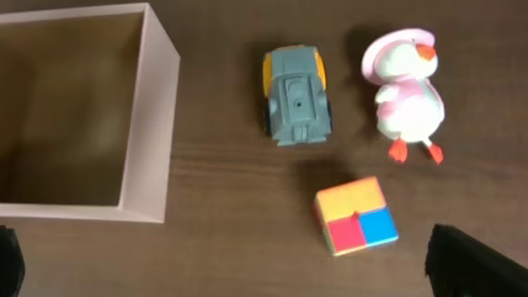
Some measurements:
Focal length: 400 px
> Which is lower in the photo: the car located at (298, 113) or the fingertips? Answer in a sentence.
The fingertips are lower in the photo.
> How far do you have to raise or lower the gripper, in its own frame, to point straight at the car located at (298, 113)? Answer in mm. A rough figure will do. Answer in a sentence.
The up/down move of the end effector in its own frame that lines it up with the car located at (298, 113) is 76 millimetres down.
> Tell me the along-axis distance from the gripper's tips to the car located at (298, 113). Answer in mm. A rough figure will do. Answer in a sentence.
The along-axis distance from the fingertips to the car located at (298, 113) works out to 232 millimetres.
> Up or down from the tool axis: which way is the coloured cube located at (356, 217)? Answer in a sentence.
To aim directly at the coloured cube located at (356, 217), the end effector must shift, in its own frame, down.
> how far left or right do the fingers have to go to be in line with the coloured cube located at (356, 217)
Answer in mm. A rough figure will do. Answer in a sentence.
The lateral shift required before the jaws line up with the coloured cube located at (356, 217) is 111 millimetres to the right.
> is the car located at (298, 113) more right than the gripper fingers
yep
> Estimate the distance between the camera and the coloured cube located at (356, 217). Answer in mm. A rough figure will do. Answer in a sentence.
The distance between the lens and the coloured cube located at (356, 217) is 315 millimetres.
